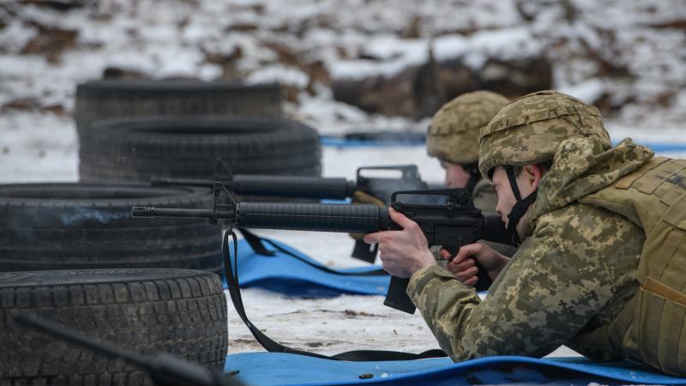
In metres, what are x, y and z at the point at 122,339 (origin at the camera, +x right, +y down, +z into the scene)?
(-0.63, 0.42, 6.02)

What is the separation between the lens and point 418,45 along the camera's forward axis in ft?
92.7

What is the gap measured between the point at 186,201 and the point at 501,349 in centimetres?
412

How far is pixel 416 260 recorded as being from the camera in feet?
22.5

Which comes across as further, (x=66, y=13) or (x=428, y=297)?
(x=66, y=13)

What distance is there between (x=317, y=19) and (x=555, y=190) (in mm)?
28787

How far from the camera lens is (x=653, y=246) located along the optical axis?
19.3ft

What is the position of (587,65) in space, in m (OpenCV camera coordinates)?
(3.77, -1.96, 32.25)

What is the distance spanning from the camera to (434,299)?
6535 millimetres

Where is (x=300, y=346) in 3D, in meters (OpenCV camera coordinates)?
(-0.17, 0.60, 8.17)

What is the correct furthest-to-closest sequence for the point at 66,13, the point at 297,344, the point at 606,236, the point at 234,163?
the point at 66,13
the point at 234,163
the point at 297,344
the point at 606,236

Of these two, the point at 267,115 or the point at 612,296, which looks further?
the point at 267,115

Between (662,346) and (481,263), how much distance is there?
4.87 ft

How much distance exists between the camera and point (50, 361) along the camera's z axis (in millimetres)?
5801

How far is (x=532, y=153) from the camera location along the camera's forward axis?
6230 millimetres

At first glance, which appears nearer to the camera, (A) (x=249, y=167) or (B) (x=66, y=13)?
(A) (x=249, y=167)

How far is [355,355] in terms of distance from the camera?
7.32 meters

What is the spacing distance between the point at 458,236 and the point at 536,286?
1.24 meters

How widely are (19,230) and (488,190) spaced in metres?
2.16

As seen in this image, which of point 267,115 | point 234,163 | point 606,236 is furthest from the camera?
point 267,115

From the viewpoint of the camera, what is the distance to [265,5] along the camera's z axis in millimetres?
35000

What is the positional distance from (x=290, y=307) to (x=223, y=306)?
3098 mm

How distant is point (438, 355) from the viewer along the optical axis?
294 inches
